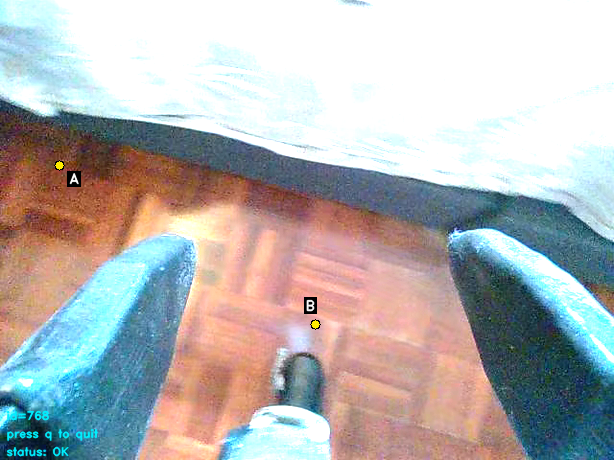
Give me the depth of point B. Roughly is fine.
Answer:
70 centimetres
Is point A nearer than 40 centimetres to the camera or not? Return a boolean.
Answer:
false
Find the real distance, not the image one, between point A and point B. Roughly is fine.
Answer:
61 centimetres
